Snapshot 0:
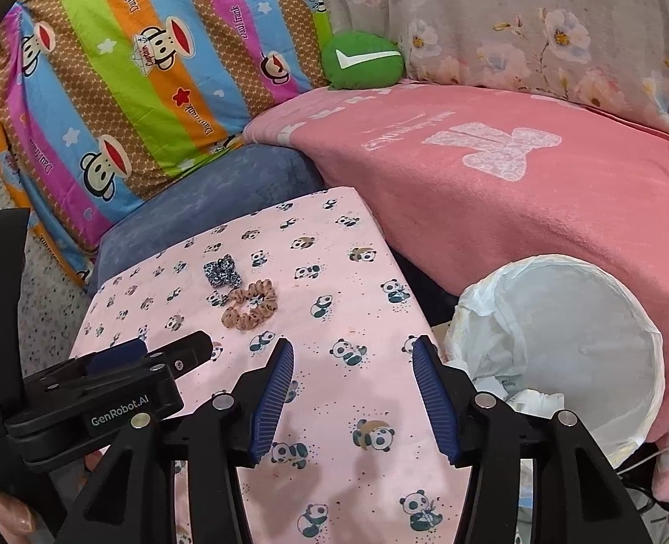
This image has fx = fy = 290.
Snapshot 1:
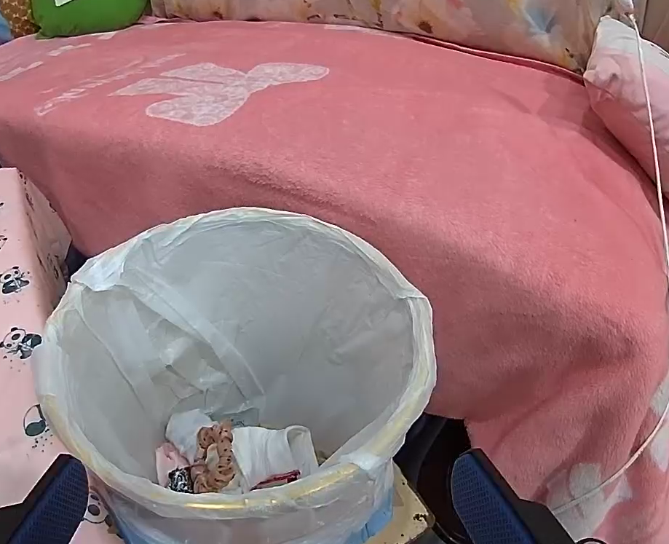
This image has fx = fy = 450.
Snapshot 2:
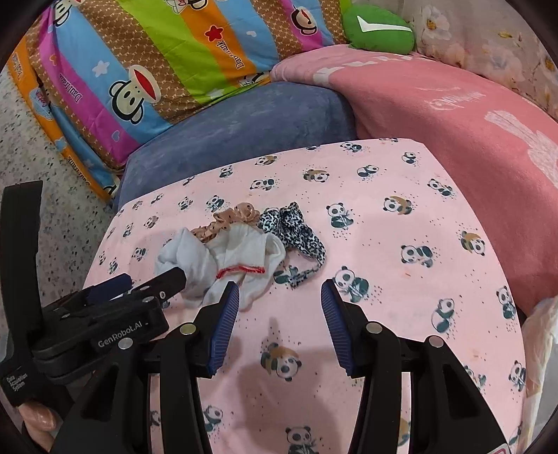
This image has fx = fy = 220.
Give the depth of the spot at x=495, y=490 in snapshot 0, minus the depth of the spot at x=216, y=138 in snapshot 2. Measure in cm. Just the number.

-45.6

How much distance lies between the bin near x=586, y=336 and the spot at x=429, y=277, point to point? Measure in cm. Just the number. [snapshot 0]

33.0

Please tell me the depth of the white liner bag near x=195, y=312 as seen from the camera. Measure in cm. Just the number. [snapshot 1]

37.7

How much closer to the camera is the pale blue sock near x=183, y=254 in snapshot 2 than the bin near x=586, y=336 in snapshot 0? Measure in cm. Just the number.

8.1

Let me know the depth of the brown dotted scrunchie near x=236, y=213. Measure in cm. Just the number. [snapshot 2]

21.4

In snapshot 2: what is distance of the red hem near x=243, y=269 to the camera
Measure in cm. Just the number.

19.1

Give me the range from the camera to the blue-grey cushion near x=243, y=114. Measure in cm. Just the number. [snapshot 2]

57.3

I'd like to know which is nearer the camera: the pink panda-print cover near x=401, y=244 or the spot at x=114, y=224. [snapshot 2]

pink panda-print cover near x=401, y=244

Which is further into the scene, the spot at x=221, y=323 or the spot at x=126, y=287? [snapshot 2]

spot at x=126, y=287

